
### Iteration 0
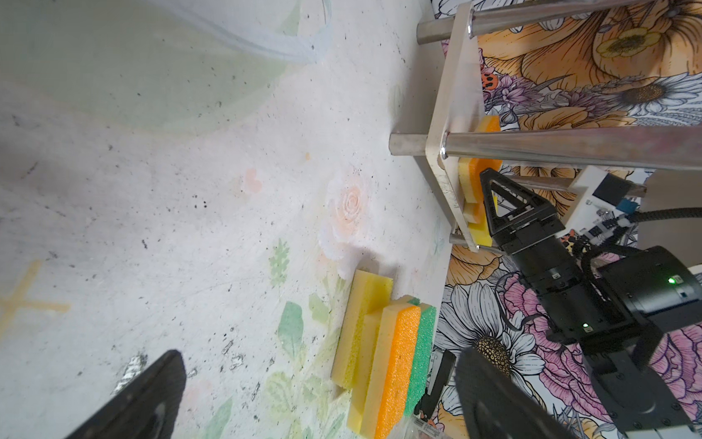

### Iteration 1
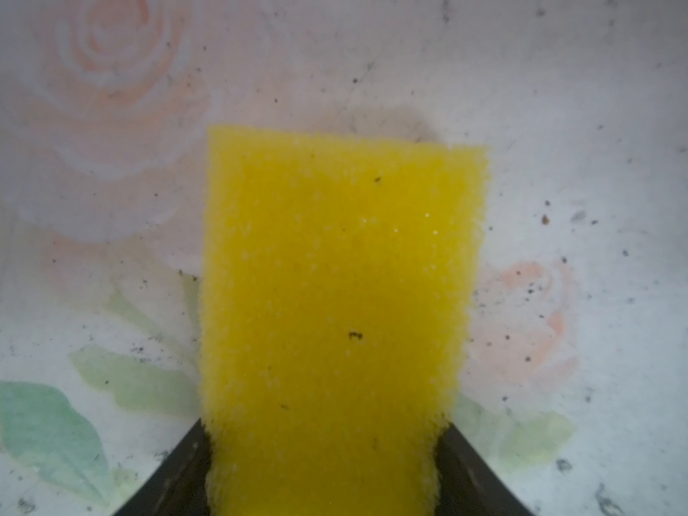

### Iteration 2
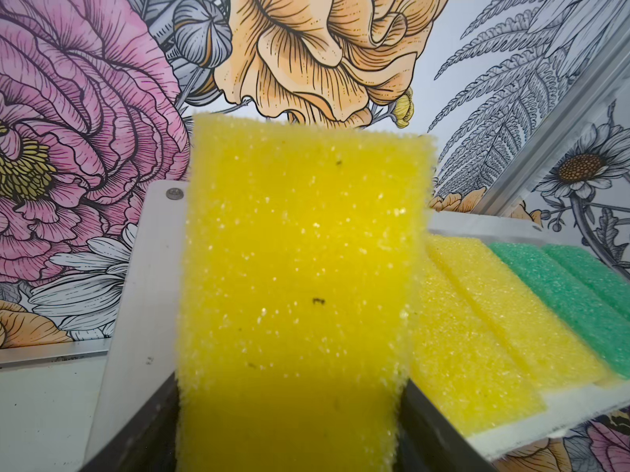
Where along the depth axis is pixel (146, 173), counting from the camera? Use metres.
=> 0.284 meters
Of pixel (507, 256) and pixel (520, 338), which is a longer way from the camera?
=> pixel (507, 256)
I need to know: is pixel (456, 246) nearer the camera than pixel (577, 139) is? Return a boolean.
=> true
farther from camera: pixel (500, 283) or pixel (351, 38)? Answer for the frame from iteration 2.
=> pixel (351, 38)
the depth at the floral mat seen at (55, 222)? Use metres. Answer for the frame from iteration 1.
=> 0.089 meters
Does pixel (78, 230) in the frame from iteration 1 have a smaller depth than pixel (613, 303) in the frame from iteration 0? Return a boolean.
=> true
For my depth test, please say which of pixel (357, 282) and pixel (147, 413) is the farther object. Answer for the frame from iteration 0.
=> pixel (357, 282)
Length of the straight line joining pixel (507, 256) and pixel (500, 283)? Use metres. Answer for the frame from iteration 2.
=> 0.059 meters
